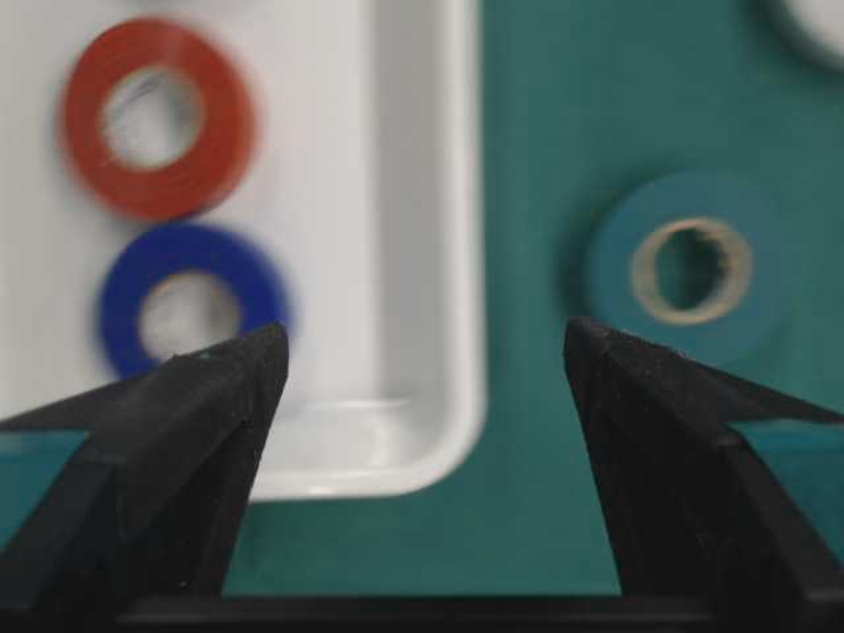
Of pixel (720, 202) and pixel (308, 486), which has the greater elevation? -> pixel (308, 486)
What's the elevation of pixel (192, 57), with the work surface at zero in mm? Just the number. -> 23
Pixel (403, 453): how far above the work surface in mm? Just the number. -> 32
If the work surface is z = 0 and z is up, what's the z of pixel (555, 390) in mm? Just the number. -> 0
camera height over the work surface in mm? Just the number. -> 326
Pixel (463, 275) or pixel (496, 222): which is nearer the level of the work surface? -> pixel (496, 222)
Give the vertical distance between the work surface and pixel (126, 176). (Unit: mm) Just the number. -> 22
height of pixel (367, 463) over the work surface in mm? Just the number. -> 34
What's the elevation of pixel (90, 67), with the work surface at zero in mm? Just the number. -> 22
